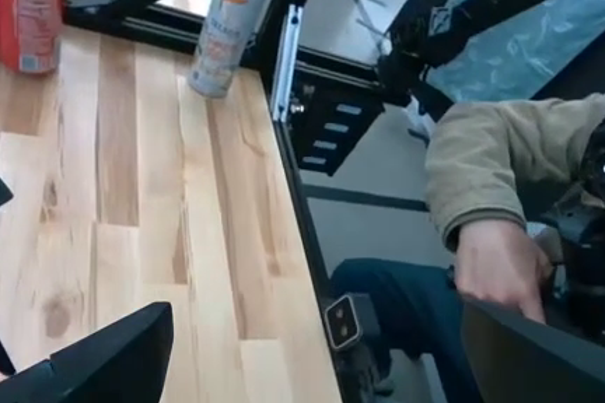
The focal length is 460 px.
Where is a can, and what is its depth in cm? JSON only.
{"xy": [216, 72], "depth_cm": 57.4}
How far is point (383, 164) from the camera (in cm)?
225.2
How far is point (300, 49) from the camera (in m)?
0.72
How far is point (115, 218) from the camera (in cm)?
44.3
